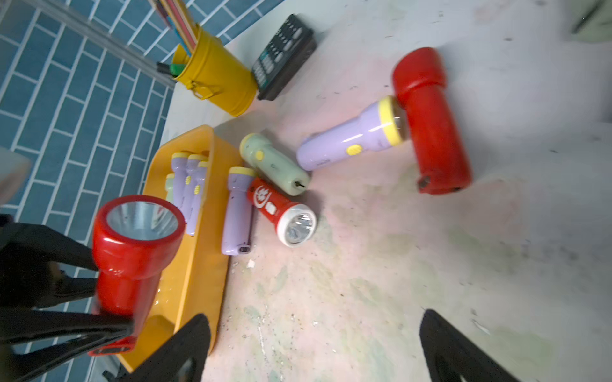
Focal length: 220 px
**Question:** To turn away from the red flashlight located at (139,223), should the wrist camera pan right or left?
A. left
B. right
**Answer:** B

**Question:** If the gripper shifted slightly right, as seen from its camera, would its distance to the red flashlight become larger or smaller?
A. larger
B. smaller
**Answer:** A

